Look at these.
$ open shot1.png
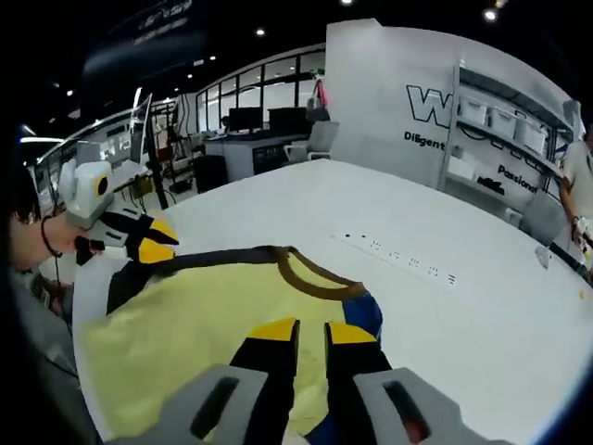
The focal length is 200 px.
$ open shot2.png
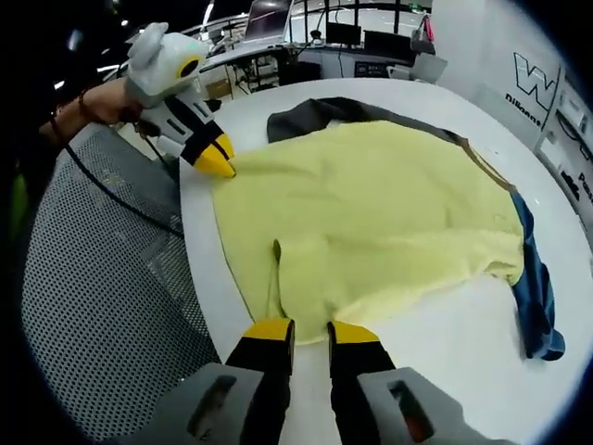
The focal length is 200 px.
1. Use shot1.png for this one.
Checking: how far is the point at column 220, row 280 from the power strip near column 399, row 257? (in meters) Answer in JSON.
{"answer_m": 0.315}
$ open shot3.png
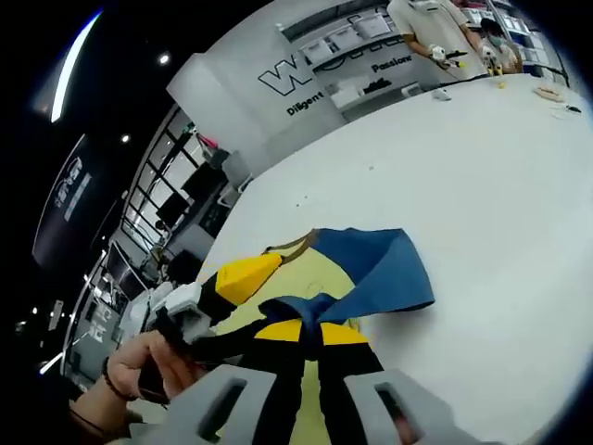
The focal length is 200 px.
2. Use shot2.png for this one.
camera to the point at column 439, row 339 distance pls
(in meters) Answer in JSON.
{"answer_m": 0.106}
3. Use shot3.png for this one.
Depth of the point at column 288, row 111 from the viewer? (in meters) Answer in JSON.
{"answer_m": 2.234}
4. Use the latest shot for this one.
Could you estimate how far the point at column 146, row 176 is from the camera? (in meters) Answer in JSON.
{"answer_m": 3.336}
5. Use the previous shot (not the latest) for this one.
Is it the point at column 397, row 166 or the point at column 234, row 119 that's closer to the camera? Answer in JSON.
{"answer": "point at column 397, row 166"}
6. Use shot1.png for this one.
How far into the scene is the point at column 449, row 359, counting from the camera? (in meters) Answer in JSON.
{"answer_m": 0.161}
